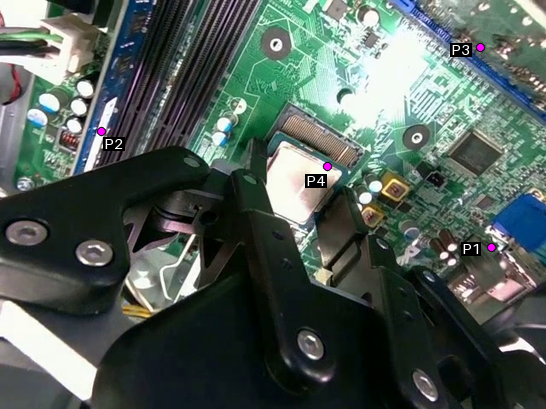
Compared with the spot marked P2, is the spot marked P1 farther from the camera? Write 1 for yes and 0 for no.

1

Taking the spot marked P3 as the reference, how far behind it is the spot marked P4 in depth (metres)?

0.041 m

